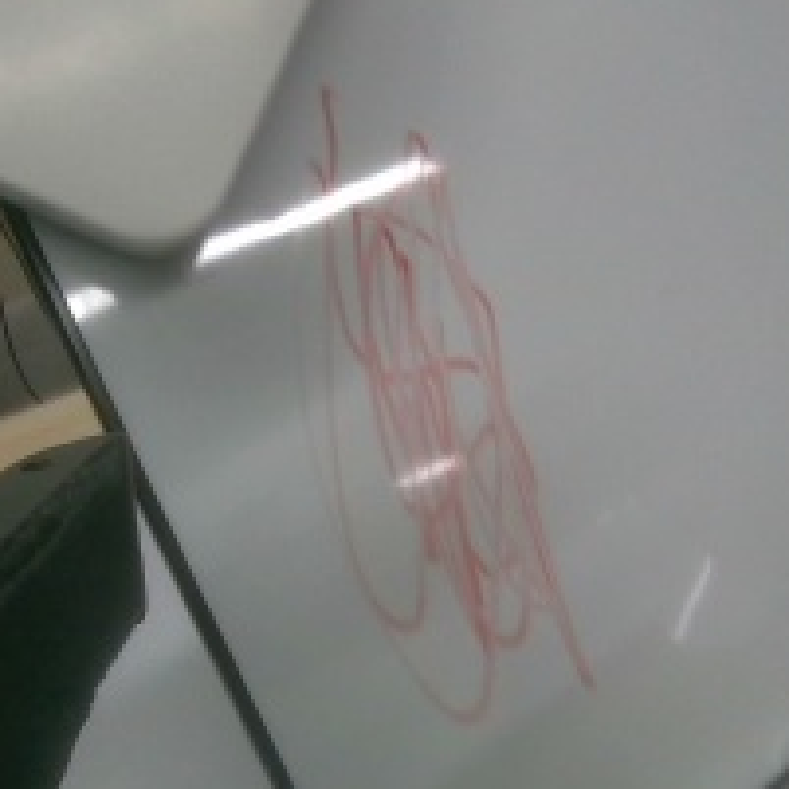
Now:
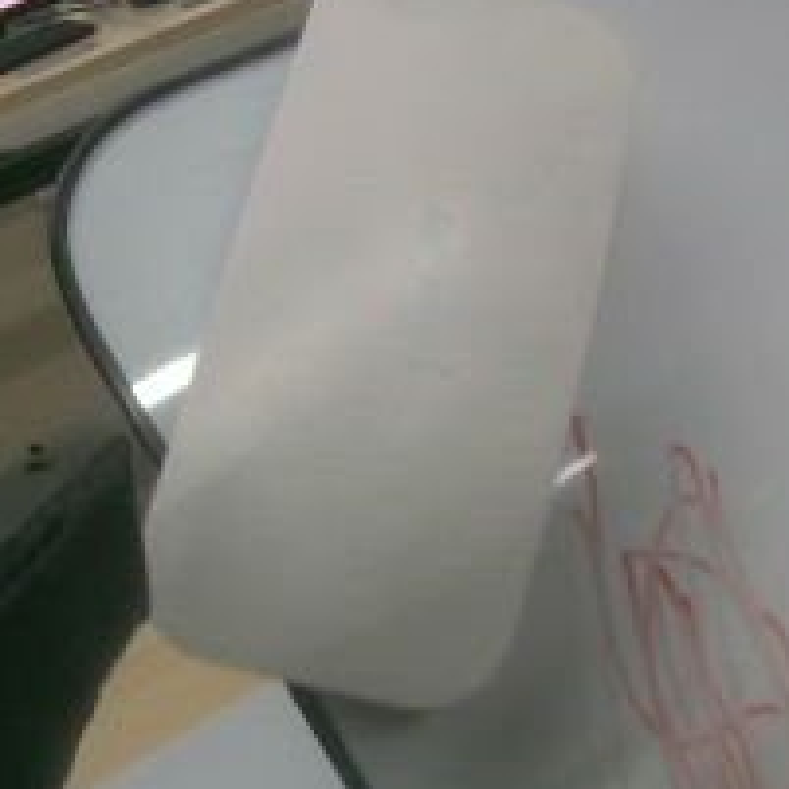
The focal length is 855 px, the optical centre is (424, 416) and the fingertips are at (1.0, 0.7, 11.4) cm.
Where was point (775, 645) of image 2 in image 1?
[481, 317]
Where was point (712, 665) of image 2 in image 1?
[422, 317]
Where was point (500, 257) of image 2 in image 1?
out of view
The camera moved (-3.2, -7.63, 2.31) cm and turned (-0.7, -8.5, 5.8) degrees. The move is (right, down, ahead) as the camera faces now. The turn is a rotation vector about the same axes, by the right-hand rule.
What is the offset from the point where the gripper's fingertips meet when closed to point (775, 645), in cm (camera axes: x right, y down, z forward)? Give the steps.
Same point in image 1: (481, 317)
Lens distortion: small
With the camera's turn undone = (481, 317) rotated by (0.7, 8.5, -5.8) degrees = (599, 292)
Shift in y = 292 - 645 = -353 px
Pixels from centre = 292 - 416 = -124 px
Depth = (focal length * move down - pixels from centre * move ahead) / shift = (855 * (-7.63) - (-124) * 2.31) / (-353) = (-6523.65 - (-286.44)) / (-353) = -6237.21 / (-353) = 17.7 cm
Right of the camera = (x - centre x) * depth / focal length = (775 - 424) * 17.7 / 855 = 7.3 cm
Down from the camera = (y - centre y) * depth / focal length = (645 - 416) * 17.7 / 855 = 4.7 cm
Offset = (right, down, depth) - fingertips = (7.3, 4.7, 17.7) - (1.0, 0.7, 11.4) = (6.3, 4.0, 6.3) cm
Would closing now pinch that exact spot? no
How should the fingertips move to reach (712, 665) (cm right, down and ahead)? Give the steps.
Same point in image 1: (422, 317)
Lens distortion: small
With the camera's turn undone = (422, 317) rotated by (0.7, 8.5, -5.8) degrees = (539, 300)
Shift in y = 300 - 665 = -365 px
Pixels from centre = 300 - 416 = -116 px
Depth = (focal length * move down - pixels from centre * move ahead) / shift = (855 * (-7.63) - (-116) * 2.31) / (-365) = (-6523.65 - (-267.96)) / (-365) = -6255.69 / (-365) = 17.1 cm
Right of the camera = (x - centre x) * depth / focal length = (712 - 424) * 17.1 / 855 = 5.8 cm
Down from the camera = (y - centre y) * depth / focal length = (665 - 416) * 17.1 / 855 = 5.0 cm
Offset = (right, down, depth) - fingertips = (5.8, 5.0, 17.1) - (1.0, 0.7, 11.4) = (4.8, 4.3, 5.7) cm
Would closing now pinch that exact spot? no
